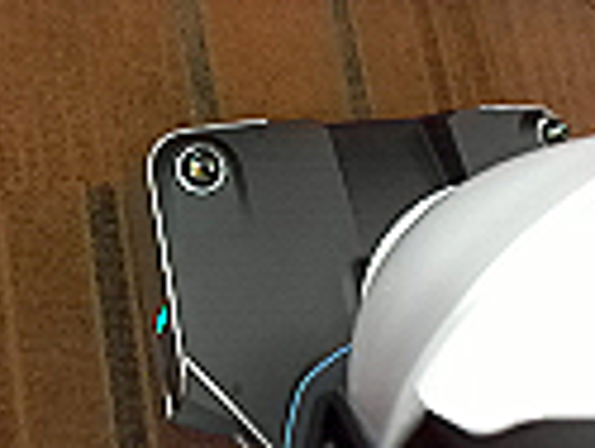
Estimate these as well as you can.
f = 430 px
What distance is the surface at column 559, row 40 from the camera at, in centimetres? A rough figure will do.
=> About 118cm.
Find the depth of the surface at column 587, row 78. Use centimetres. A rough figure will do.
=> 119cm or so.
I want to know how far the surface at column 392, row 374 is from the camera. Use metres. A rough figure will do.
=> The depth is 0.16m.
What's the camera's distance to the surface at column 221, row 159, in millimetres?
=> Estimated at 497mm.
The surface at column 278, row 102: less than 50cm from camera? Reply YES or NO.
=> NO
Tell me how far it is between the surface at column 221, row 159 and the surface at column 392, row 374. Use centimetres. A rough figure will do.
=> About 38cm apart.
